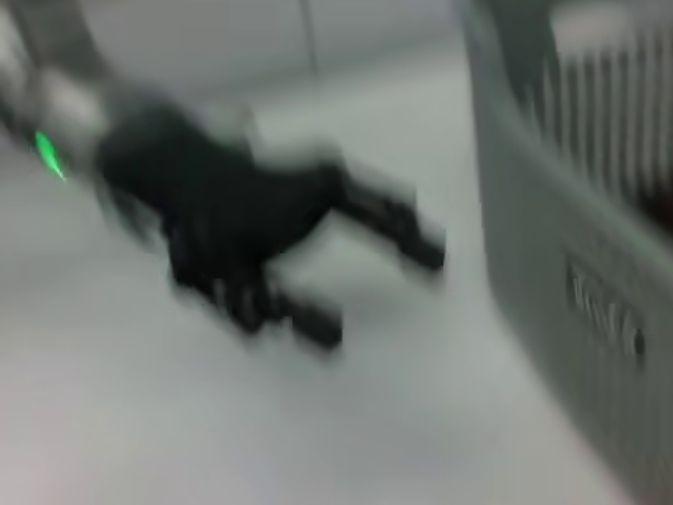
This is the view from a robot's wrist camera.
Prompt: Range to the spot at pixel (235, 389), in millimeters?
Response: I'd say 503 mm.

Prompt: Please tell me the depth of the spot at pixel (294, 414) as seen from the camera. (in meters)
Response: 0.484 m or so.

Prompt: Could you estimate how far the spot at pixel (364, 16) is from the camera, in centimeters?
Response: I'd say 84.7 cm.

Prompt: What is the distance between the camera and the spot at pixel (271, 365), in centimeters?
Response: About 51.4 cm.

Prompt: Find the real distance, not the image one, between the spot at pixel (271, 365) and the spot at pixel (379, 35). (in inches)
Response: About 16.4 in apart.

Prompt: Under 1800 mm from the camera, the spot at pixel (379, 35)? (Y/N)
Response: Y.

